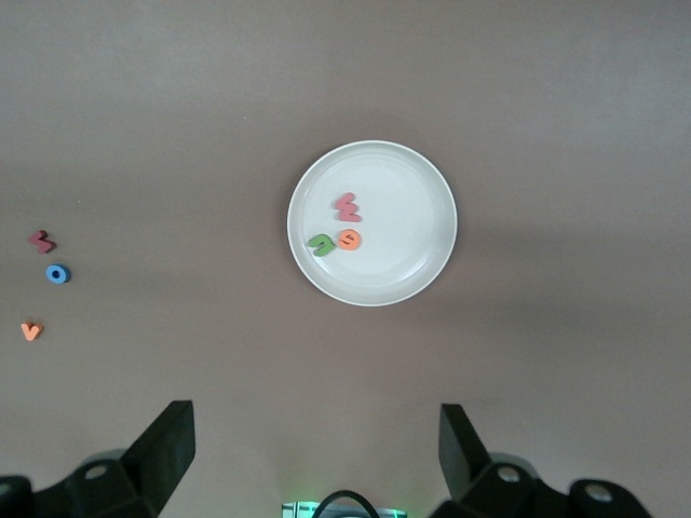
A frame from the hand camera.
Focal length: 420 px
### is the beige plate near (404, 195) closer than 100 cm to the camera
yep

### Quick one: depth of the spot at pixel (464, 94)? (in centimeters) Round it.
about 47 cm

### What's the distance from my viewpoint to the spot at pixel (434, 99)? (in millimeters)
about 469 mm

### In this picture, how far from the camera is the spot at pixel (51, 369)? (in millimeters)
about 587 mm

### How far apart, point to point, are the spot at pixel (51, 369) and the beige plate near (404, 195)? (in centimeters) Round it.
about 55 cm

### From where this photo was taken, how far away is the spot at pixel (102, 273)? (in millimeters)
about 540 mm

